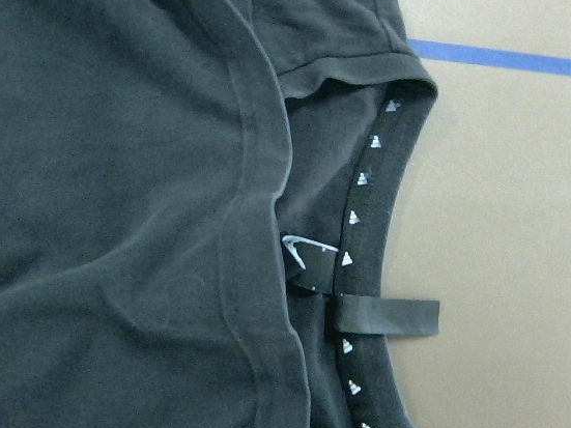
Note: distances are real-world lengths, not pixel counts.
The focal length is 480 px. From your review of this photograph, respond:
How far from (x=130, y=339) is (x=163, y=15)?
0.141 metres

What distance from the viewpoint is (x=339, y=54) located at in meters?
0.233

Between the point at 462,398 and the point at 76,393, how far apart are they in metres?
0.171

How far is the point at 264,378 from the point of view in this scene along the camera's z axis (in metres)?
0.196

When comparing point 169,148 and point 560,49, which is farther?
point 560,49

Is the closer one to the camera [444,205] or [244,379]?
[244,379]

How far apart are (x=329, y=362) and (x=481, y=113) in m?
0.151

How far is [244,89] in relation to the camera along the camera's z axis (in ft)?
0.724

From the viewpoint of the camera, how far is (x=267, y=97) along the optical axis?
214 millimetres

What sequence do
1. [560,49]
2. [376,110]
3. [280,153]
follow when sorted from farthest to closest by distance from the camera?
[560,49], [376,110], [280,153]

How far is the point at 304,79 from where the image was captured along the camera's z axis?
0.753 ft

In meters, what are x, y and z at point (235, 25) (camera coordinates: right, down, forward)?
(-0.023, -0.086, 0.218)

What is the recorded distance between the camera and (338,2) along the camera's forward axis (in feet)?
0.780

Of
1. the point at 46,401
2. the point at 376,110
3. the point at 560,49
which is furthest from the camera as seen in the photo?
the point at 560,49

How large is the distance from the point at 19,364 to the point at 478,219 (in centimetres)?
21.4

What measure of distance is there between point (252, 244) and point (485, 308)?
0.123m

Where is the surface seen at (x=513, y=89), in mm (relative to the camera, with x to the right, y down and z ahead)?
(123, -67, 259)

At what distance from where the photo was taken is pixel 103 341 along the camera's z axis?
0.187 meters

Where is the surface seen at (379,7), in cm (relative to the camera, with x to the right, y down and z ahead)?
(4.8, -10.4, 24.2)

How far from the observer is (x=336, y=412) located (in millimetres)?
209

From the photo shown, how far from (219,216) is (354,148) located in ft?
0.252

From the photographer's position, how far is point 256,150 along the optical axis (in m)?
0.215

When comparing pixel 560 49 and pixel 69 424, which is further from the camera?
pixel 560 49
